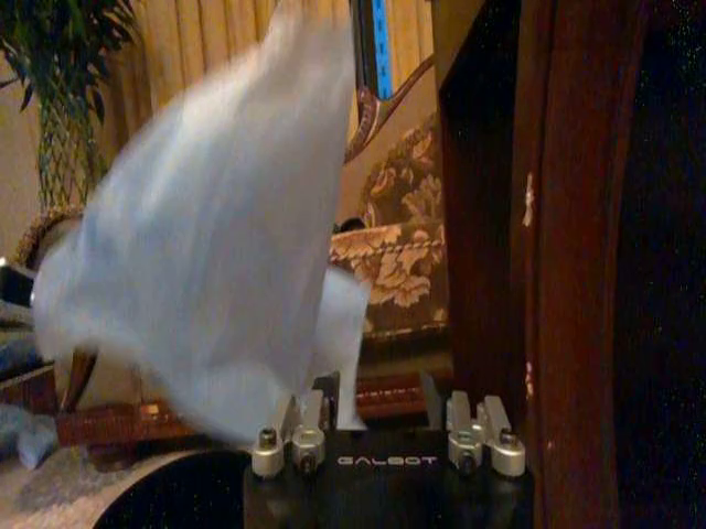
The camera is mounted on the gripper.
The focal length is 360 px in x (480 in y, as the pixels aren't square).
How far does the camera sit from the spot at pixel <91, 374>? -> 1.1 metres
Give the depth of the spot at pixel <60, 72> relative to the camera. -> 1.8 metres
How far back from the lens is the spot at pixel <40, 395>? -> 1.4 metres
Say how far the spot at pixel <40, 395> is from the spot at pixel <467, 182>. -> 1.7 metres
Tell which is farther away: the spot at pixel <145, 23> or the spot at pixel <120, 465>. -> the spot at pixel <145, 23>
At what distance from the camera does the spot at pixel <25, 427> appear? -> 1.2 metres
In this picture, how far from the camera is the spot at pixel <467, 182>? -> 0.6 metres
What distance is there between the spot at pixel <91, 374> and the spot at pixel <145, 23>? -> 2.1 metres
